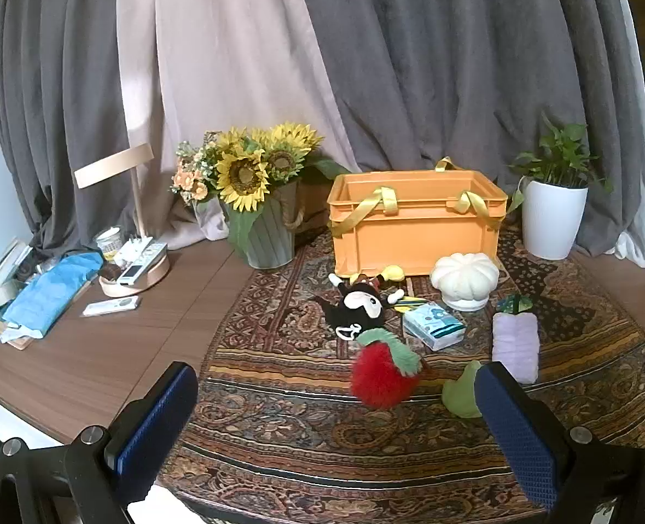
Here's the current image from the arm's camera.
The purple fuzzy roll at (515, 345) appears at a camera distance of 12.7 in.
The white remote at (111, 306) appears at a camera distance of 23.2 in.
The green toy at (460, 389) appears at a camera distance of 12.5 in.
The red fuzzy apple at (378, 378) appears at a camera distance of 12.7 in.
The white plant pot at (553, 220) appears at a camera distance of 20.4 in.
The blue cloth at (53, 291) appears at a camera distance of 24.8 in.
